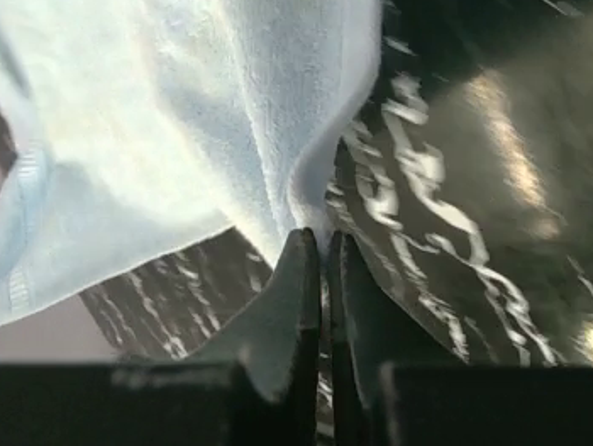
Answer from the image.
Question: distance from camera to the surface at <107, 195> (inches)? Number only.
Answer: 18.1

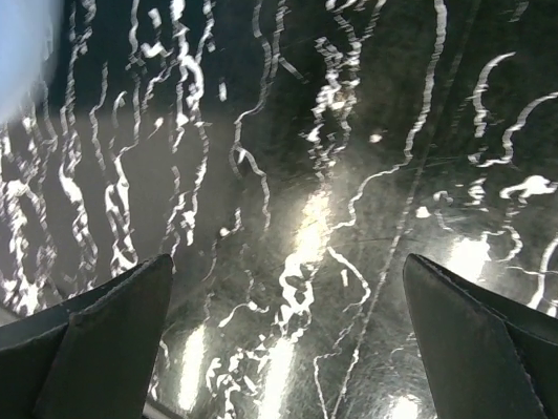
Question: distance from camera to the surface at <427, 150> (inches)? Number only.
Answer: 8.5

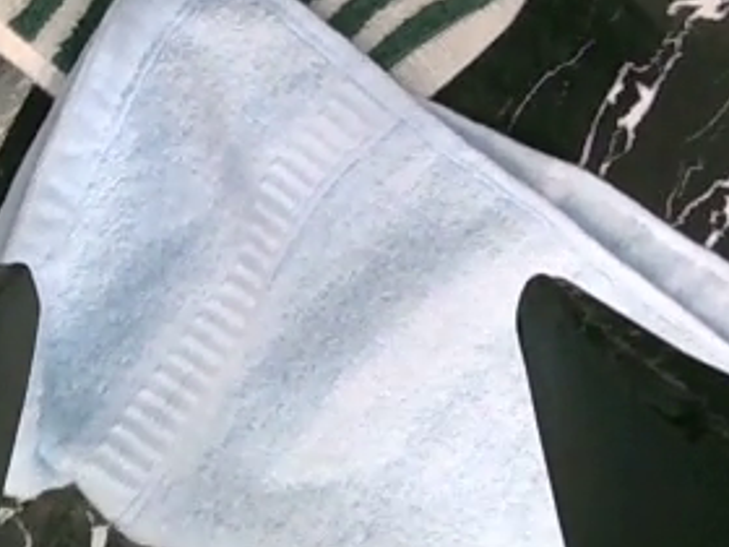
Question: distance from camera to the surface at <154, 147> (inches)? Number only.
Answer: 10.0

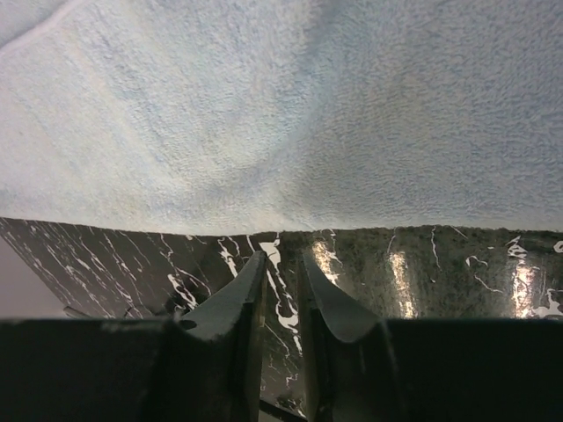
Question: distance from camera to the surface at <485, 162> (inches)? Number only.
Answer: 4.7

